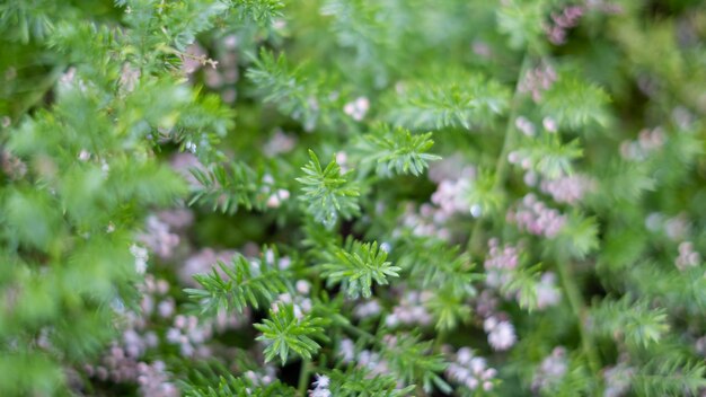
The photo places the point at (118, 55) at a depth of 41 cm.
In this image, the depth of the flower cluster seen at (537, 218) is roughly 49 cm.
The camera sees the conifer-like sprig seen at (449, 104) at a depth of 45 cm.
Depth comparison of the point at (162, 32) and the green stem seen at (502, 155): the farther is the green stem seen at (502, 155).
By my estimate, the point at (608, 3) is 52 cm from the camera.
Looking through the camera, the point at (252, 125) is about 51 cm away.
